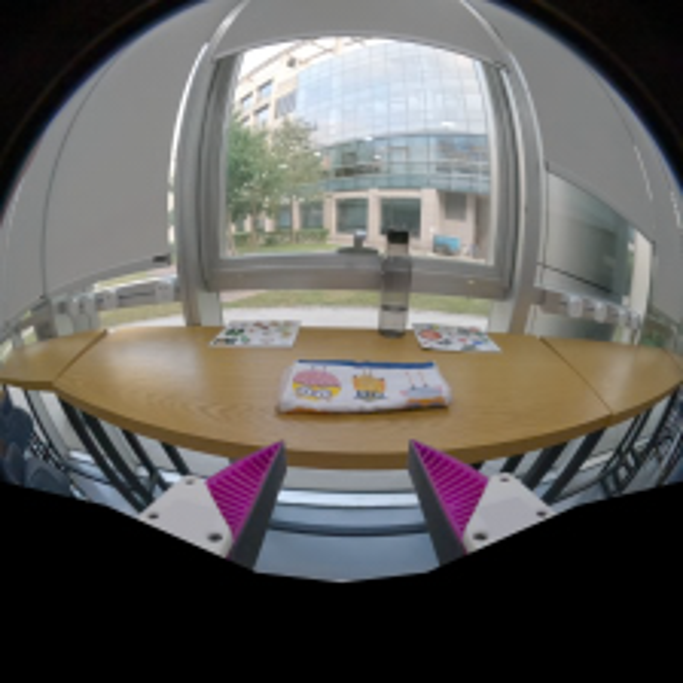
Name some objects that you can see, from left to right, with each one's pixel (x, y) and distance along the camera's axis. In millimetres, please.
colorful sticker sheet: [236, 333]; 646 mm
colorful sticker sheet: [309, 385]; 423 mm
clear water bottle: [397, 260]; 555 mm
colorful sticker sheet: [434, 336]; 631 mm

